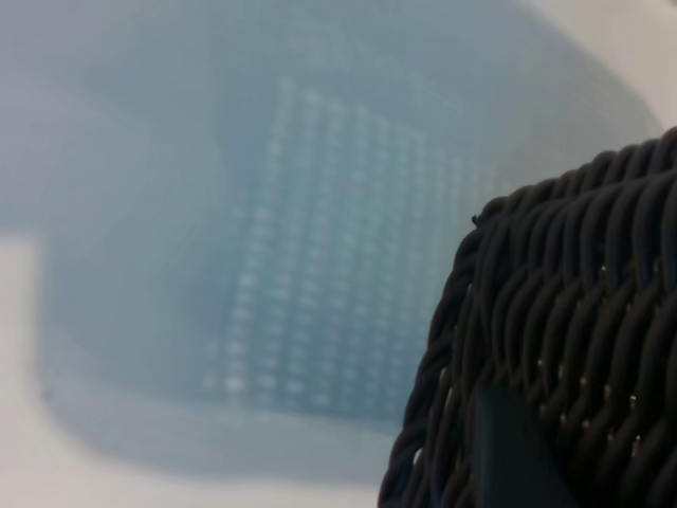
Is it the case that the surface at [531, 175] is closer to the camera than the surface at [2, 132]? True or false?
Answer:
False
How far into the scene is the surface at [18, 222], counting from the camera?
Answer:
Looking through the camera, the surface at [18, 222] is about 13.5cm away.
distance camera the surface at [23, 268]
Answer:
The distance from the camera to the surface at [23, 268] is 13.7cm.
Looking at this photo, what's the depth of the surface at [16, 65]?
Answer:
The range from the camera to the surface at [16, 65] is 13.7cm.
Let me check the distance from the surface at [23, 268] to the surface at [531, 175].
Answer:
A string stretched from the surface at [23, 268] to the surface at [531, 175] would measure 20.1cm.
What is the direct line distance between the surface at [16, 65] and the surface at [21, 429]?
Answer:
Between the surface at [16, 65] and the surface at [21, 429], the distance is 9.1cm.
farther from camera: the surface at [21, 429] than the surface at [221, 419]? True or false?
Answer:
False
